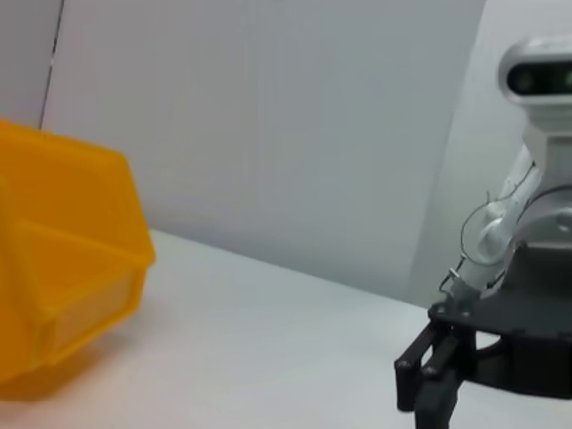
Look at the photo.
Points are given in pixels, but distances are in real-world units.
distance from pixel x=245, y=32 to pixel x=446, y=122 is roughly 20.9 cm
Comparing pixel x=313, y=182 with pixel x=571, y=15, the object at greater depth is pixel x=571, y=15.
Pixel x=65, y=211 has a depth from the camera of 54.0 cm.
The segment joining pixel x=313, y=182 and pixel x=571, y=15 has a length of 163.1 cm.
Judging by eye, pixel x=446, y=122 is 79.1 cm from the camera.
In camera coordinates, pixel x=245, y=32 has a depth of 80.5 cm.
